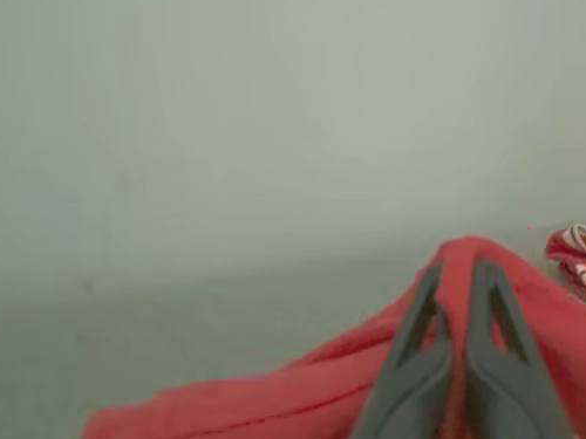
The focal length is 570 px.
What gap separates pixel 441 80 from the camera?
0.535 metres

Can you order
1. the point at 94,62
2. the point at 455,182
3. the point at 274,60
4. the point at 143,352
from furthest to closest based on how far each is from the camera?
the point at 455,182 > the point at 274,60 > the point at 94,62 > the point at 143,352

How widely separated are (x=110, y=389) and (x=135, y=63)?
0.237 meters

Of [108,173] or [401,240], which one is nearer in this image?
[108,173]

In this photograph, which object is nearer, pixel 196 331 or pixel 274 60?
pixel 196 331

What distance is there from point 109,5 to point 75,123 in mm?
83

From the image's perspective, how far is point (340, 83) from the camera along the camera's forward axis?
49.8cm

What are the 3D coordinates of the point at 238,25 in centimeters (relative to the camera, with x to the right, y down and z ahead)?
(-3.6, -14.2, 44.7)

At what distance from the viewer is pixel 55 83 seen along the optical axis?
42.4cm

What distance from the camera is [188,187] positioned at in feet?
1.611

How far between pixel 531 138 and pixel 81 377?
51.6 centimetres

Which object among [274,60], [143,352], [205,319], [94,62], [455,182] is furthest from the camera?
[455,182]

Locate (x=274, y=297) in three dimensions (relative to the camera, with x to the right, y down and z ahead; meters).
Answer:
(-0.011, 0.051, 0.380)

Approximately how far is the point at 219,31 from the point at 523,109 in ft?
1.094

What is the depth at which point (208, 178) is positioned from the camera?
1.622 ft

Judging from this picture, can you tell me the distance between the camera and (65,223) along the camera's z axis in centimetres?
46.8

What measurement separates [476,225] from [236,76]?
328 mm

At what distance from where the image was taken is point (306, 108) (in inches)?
19.55

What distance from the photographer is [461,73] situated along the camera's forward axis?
541 mm

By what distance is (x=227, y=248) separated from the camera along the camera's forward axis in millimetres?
530

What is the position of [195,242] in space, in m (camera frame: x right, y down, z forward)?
(-0.078, 0.020, 0.516)

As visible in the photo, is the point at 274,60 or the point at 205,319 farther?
the point at 274,60

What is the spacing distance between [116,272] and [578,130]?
0.525 m
